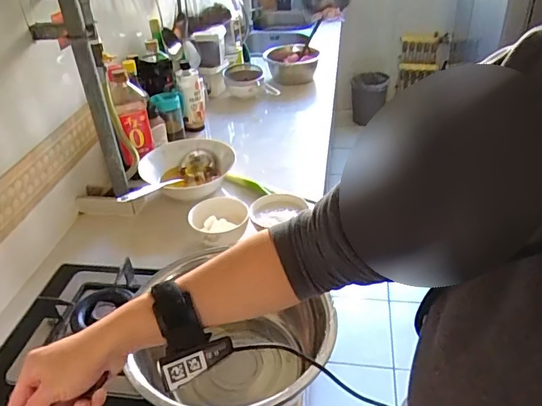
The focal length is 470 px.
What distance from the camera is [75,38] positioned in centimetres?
90.4

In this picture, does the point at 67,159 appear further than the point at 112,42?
No

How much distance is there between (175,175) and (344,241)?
81.2 cm

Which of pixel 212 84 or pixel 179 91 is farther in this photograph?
pixel 212 84

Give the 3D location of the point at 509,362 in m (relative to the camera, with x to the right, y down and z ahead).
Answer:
(0.118, 0.078, 0.230)

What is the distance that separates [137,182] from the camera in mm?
1161

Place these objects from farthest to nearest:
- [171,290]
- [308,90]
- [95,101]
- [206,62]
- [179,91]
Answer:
1. [308,90]
2. [206,62]
3. [179,91]
4. [95,101]
5. [171,290]

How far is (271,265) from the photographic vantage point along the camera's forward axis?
1.509 ft

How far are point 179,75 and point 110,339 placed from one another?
1.06m

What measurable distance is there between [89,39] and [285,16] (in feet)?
5.17

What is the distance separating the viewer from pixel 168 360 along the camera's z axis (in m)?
0.44

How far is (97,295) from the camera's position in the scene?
0.80 meters

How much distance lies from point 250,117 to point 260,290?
4.147ft

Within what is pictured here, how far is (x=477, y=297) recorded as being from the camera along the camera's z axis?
9.50 inches

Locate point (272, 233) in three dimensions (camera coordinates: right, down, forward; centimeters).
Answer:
(0.1, 3.0, 45.9)

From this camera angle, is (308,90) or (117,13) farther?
(308,90)

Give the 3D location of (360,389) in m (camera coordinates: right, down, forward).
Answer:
(0.302, 0.630, 1.577)

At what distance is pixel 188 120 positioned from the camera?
1431mm

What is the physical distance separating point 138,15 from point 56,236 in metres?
0.87

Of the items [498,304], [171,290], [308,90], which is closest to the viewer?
[498,304]

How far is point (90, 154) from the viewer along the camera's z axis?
45.64 inches

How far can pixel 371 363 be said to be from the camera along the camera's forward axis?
1.59m

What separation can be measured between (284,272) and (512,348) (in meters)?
0.26
